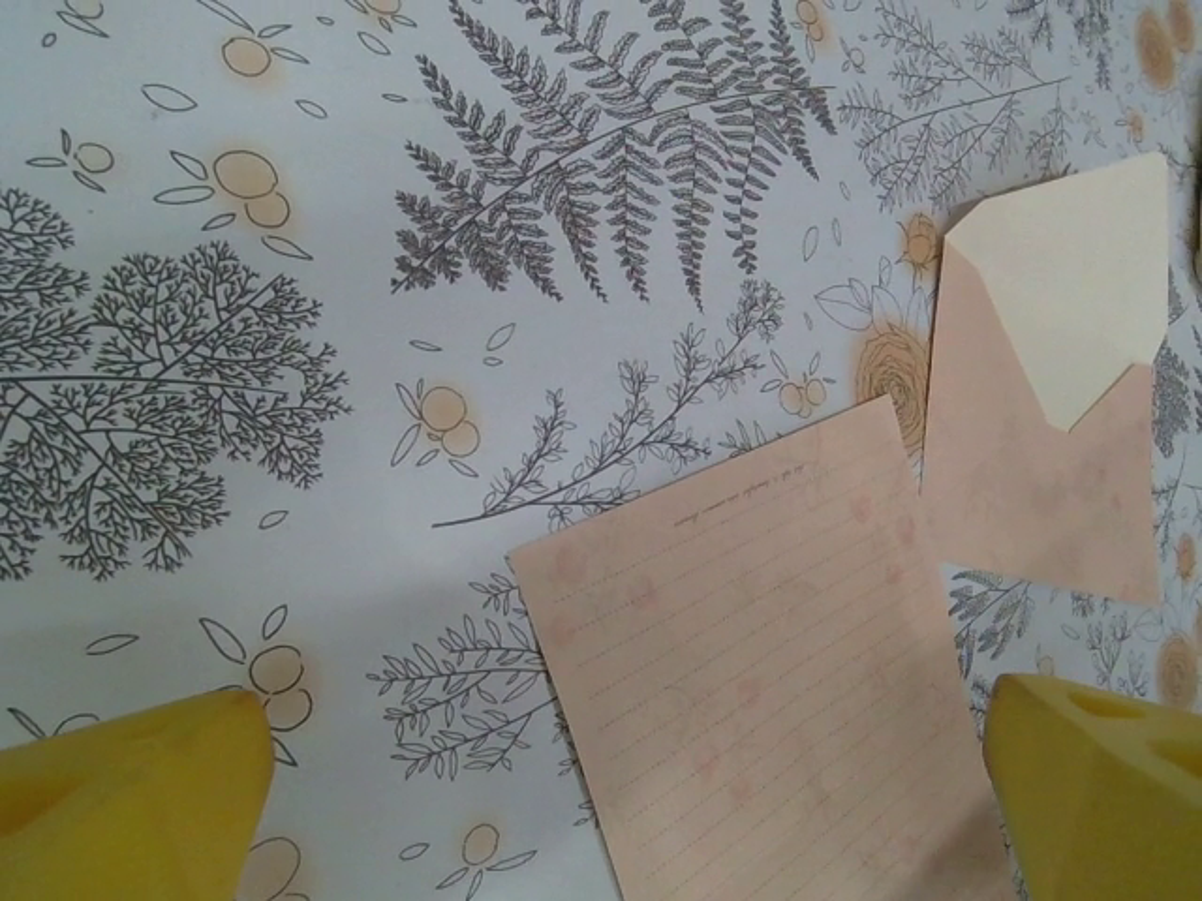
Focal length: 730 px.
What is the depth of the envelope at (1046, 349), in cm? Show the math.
Real size ≈ 14.8 cm
Opposite edges: (1041, 582), (1050, 182)
Size in the image = √((1050 − 1041)² + (582 − 182)²) = 400 px
Depth = focal length × real size / size in the image = 730 × 14.8 / 400 = 27.0 cm
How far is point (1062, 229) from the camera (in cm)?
28.0
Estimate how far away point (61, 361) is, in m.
0.126
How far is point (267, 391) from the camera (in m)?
0.142
